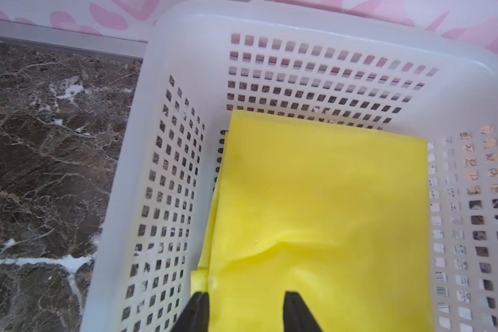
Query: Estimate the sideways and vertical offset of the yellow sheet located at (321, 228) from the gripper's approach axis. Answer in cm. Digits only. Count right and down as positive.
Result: (5.7, 3.3)
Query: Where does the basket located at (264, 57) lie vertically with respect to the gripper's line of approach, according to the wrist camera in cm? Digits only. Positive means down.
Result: -7.6
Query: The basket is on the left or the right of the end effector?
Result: right
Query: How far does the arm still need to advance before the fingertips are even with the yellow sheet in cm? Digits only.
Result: 8.2
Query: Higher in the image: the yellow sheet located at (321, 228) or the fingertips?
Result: The yellow sheet located at (321, 228).
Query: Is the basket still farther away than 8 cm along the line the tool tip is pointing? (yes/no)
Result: Yes.
